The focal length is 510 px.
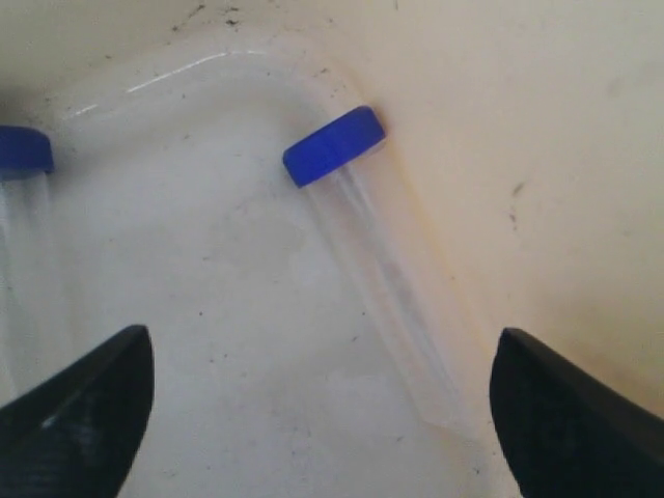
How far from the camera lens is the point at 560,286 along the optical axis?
4.49 inches

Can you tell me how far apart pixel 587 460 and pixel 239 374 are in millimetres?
125

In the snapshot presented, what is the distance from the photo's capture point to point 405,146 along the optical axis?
156 millimetres

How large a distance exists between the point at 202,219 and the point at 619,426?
0.140 m

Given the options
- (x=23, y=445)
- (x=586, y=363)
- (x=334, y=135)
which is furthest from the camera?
(x=334, y=135)

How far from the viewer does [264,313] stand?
18.3cm

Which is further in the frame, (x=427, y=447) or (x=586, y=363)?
(x=427, y=447)

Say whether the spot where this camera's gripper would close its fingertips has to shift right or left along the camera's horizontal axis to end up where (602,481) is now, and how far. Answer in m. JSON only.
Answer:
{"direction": "right", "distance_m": 0.042}

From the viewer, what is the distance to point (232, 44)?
0.172 metres

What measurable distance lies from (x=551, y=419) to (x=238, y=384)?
0.116m

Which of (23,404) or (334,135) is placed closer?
(23,404)

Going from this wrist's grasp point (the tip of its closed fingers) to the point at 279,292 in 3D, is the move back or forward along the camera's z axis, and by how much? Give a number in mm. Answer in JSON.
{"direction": "forward", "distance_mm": 63}

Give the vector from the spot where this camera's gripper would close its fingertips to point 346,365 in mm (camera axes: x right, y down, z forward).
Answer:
(6, 18, 65)

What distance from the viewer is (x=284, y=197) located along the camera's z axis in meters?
0.182

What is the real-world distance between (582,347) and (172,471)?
0.141 m

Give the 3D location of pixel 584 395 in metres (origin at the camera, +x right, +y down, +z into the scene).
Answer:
(0.043, 0.029, 0.088)

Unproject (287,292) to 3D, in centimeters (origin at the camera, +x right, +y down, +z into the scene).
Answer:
(-1.5, 2.3, 18.3)

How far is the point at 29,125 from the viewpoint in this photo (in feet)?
0.552

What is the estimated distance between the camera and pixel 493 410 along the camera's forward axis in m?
0.120

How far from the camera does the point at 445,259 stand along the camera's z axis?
170 mm

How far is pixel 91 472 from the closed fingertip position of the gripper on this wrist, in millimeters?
52

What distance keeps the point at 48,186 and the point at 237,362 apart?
0.088 metres

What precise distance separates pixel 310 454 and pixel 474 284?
3.41 inches

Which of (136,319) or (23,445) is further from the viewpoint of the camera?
(136,319)

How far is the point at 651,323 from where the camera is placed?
94mm

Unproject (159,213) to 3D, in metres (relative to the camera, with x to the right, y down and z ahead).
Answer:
(-0.060, -0.005, 0.179)

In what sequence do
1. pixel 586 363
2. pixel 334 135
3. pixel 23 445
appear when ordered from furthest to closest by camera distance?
pixel 334 135
pixel 586 363
pixel 23 445
